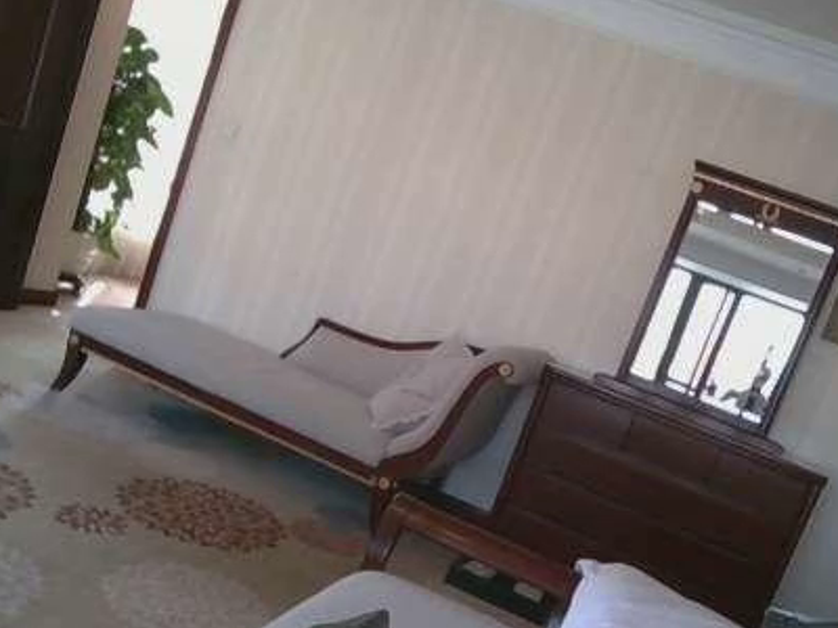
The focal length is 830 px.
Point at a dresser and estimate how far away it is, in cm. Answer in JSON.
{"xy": [625, 478], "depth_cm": 325.5}
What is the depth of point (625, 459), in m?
3.25
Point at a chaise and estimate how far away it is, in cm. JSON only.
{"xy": [304, 396], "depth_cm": 335.8}
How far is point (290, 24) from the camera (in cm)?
385.4
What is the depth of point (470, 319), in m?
3.83
